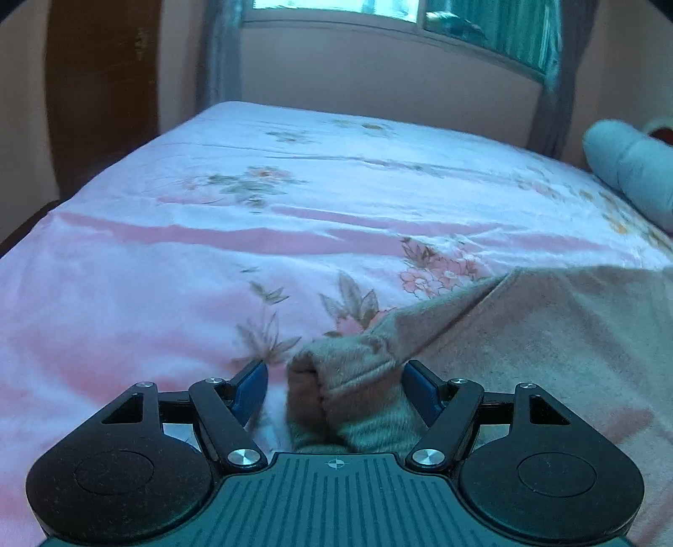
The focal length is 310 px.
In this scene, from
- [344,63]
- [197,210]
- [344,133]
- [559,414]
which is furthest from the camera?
[344,63]

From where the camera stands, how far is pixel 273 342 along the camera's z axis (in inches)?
6.18

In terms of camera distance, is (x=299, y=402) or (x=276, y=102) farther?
(x=276, y=102)

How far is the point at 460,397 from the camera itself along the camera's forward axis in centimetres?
9.0

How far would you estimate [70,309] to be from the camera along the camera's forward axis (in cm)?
14.5

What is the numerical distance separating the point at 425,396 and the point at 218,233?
0.613 feet

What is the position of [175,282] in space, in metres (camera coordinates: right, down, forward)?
(-0.099, -0.006, 0.179)

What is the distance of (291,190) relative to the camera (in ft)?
1.02

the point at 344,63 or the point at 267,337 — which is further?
the point at 344,63

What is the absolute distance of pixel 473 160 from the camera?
547 millimetres

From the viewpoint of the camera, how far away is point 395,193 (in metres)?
0.34

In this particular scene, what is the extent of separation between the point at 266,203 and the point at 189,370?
184 millimetres

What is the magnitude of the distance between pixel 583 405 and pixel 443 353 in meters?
0.10

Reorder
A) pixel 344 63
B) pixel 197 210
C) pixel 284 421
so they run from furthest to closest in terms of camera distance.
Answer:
pixel 344 63 > pixel 197 210 > pixel 284 421

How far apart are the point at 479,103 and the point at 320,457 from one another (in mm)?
1700

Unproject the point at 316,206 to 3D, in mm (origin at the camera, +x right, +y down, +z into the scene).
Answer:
(-17, -79, 284)

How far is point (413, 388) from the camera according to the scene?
12.5 cm

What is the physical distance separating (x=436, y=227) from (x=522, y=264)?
87 millimetres

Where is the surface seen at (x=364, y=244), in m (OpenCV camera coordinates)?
(0.023, -0.037, 0.241)

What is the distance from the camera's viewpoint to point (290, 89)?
3.848 ft

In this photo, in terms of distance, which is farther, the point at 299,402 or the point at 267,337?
the point at 267,337

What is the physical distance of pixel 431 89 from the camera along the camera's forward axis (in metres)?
1.21

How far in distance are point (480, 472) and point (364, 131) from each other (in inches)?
28.40
